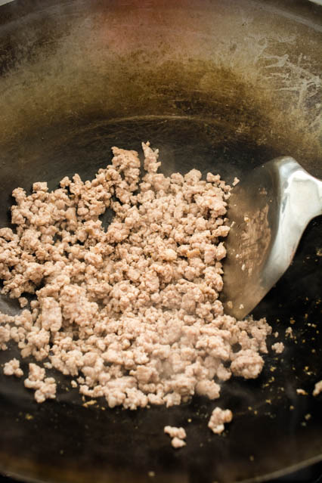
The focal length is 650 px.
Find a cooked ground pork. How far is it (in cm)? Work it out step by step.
Position in the image: (219, 419)
Edge pixels: (212, 431), (227, 409)
Size in the image = √((227 - 212)² + (431 - 409)²) = 27 px
Real size ≈ 1.5 cm
Depth = focal length × real size / size in the image = 650 × 1.5 / 27 = 36.1 cm
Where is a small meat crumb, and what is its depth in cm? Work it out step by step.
Position in the image: (40, 383)
Edge pixels: (29, 364), (49, 398)
Size in the image = √((49 - 29)² + (398 - 364)²) = 39 px
Real size ≈ 2.2 cm
Depth = focal length × real size / size in the image = 650 × 2.2 / 39 = 36.7 cm
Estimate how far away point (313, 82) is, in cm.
44.8
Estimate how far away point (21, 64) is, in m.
0.444
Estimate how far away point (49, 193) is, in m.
0.455
